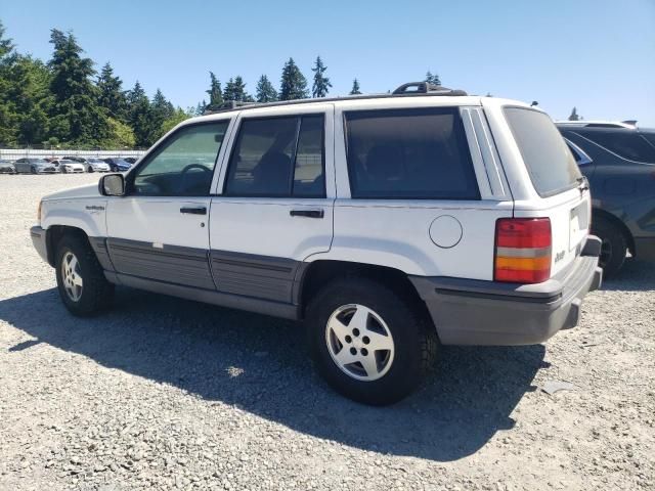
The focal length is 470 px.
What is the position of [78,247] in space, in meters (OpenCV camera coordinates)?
(-2.45, 0.02, 4.60)

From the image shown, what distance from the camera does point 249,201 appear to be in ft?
11.2

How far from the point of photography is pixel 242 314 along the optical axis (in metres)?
4.75

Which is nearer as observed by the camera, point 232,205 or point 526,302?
point 526,302

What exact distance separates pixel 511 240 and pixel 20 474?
288 centimetres

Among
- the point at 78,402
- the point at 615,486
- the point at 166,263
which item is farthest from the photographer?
the point at 166,263

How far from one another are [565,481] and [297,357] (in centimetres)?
206

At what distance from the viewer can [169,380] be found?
3432 mm

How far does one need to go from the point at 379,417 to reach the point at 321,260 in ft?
3.52

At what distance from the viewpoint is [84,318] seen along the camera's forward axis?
15.4 feet

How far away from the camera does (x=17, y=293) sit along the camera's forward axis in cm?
559

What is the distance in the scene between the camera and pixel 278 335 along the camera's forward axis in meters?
4.25

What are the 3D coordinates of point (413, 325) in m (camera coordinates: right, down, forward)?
(0.52, 0.49, 2.84)

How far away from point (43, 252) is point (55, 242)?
0.20 meters

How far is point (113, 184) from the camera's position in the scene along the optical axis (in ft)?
13.4

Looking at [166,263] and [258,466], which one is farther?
[166,263]

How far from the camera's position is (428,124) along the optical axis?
113 inches

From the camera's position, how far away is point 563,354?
379cm

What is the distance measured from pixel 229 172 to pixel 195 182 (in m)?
0.38

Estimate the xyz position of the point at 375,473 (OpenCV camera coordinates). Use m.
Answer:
(0.25, 1.19, 2.44)

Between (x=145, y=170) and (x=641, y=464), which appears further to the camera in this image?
(x=145, y=170)

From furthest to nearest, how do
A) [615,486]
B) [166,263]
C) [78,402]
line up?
[166,263] > [78,402] > [615,486]

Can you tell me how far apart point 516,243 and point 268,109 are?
210 centimetres
